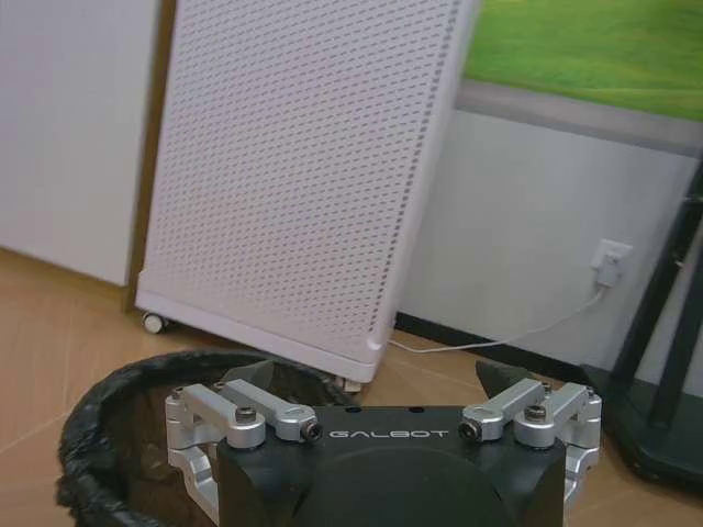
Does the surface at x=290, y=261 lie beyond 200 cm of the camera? No
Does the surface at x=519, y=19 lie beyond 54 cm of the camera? Yes
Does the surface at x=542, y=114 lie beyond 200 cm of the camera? No
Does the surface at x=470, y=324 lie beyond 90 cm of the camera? Yes
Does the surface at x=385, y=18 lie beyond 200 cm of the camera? No
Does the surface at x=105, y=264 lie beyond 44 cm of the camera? Yes
